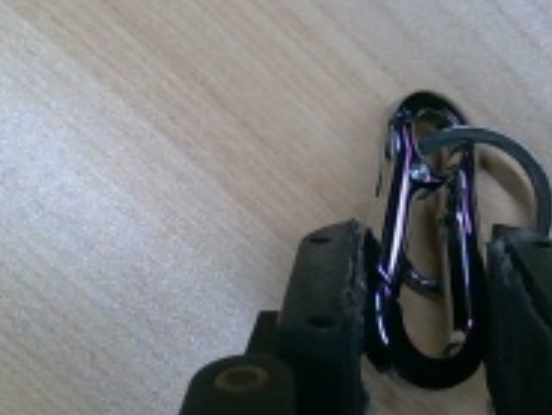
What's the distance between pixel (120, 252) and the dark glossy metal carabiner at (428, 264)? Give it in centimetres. 5.5 centimetres
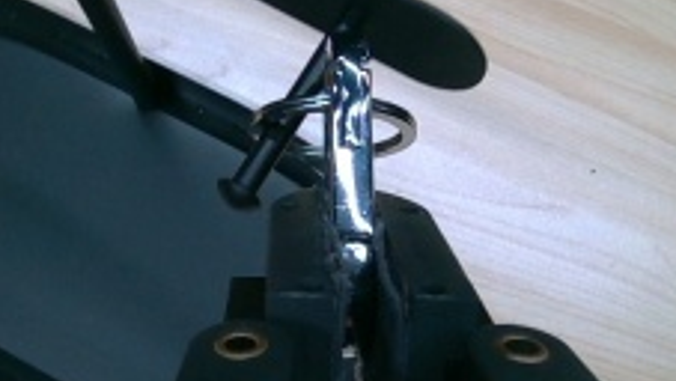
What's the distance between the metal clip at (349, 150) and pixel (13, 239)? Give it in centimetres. 25.2 centimetres
